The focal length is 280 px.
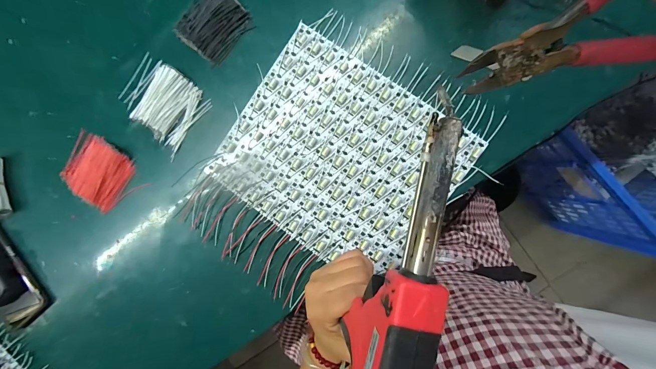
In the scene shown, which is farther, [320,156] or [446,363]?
[320,156]

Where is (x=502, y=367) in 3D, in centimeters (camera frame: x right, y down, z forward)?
(12.1, 12.7, 19.4)

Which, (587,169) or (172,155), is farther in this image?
(587,169)

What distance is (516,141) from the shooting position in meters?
0.352

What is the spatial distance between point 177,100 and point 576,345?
0.489m

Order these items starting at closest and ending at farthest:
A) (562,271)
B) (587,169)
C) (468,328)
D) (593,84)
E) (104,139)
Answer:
(468,328) → (593,84) → (104,139) → (587,169) → (562,271)

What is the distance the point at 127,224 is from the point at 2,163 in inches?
8.70

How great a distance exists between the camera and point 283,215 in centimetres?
38.0

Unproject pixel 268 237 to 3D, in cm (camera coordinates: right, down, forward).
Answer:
(-8.2, 7.4, 38.5)

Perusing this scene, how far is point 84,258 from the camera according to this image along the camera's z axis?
1.414ft

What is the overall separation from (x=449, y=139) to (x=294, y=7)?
1.110ft

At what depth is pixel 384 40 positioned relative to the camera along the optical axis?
36.2 centimetres

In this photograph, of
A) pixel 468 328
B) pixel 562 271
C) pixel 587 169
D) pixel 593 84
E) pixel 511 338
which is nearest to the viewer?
pixel 511 338

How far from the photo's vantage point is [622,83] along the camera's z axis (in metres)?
0.326

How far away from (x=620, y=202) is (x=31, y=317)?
1133mm

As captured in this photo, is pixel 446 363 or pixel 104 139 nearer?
pixel 446 363

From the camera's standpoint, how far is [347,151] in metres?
0.370

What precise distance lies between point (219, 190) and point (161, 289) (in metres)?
0.175

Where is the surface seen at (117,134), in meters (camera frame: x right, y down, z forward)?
(-0.317, -0.076, 0.420)

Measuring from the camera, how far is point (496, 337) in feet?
0.688

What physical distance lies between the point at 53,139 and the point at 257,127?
1.303 feet

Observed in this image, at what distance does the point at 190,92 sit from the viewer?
1.288ft

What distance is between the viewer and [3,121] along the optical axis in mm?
478
